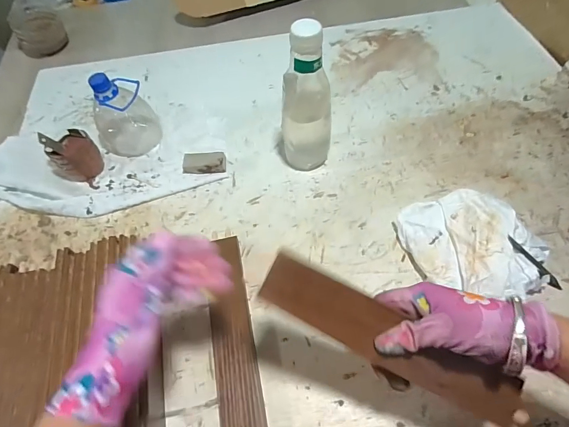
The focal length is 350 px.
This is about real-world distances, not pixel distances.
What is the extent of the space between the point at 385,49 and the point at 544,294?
573 millimetres

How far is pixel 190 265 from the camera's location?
327 mm

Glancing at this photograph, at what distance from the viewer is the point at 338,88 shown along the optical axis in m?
0.703

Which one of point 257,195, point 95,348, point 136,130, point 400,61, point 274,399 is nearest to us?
point 95,348

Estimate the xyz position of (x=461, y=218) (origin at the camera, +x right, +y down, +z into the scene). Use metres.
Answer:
(0.238, 0.006, 0.476)

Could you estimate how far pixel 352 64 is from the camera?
2.451 ft

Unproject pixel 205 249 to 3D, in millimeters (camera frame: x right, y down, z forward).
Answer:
(-74, 34, 331)

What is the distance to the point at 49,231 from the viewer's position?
569mm

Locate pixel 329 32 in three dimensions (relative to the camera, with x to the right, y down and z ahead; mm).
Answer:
(102, -411, 799)

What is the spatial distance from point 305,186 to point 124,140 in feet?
1.117

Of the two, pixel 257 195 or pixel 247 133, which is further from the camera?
pixel 247 133

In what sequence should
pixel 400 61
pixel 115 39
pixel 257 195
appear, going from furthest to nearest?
pixel 115 39
pixel 400 61
pixel 257 195

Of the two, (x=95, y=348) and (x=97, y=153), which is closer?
(x=95, y=348)

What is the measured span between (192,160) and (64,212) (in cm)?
22.3

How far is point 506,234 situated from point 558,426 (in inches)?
8.66

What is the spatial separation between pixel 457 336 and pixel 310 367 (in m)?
0.208

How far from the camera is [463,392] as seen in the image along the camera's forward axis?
31.4 cm

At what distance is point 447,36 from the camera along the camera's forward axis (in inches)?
30.48

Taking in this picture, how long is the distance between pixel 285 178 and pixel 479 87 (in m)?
0.427

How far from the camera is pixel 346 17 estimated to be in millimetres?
850

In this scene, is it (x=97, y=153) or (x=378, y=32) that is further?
(x=378, y=32)

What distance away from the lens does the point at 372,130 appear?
640 mm

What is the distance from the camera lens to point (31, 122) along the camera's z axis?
0.699m
